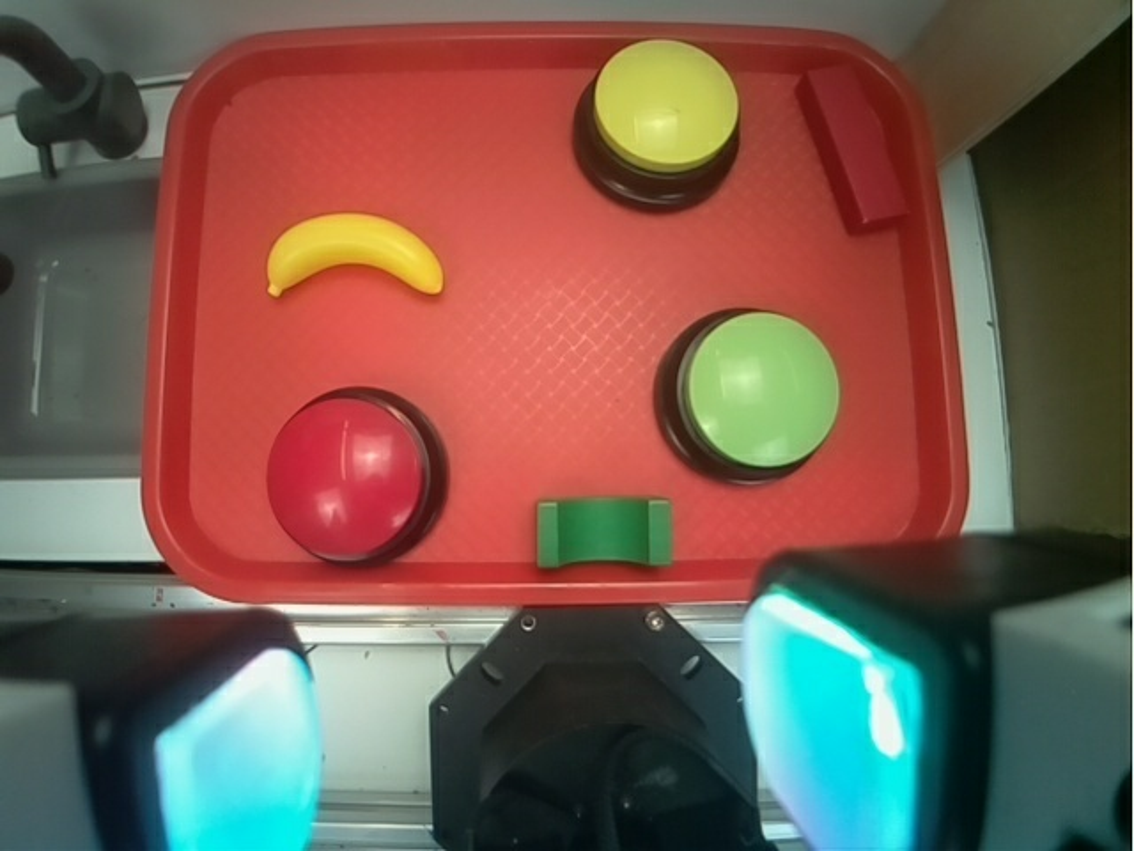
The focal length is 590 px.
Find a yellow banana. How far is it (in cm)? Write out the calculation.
Location: (353, 254)
Opposite edges: (269, 255), (434, 253)
Span in the image = sqrt((434 - 269)**2 + (255 - 253)**2) = 165 px
Real span ~ 8.2 cm
Distance = focal length * real span / span in the image = 590 * 8.2 / 165 = 29.3 cm
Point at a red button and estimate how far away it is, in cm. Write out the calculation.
Location: (346, 474)
Opposite edges: (347, 398), (347, 561)
Span in the image = 561 - 398 = 163 px
Real span ~ 7.2 cm
Distance = focal length * real span / span in the image = 590 * 7.2 / 163 = 26.1 cm
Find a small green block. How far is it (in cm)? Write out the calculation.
Location: (603, 534)
Opposite edges: (537, 533), (671, 531)
Span in the image = sqrt((671 - 537)**2 + (533 - 531)**2) = 134 px
Real span ~ 6.2 cm
Distance = focal length * real span / span in the image = 590 * 6.2 / 134 = 27.3 cm
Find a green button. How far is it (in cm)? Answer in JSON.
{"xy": [761, 390], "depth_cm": 25.8}
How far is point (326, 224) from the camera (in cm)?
27.8
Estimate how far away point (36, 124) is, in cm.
27.2
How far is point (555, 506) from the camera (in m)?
0.27
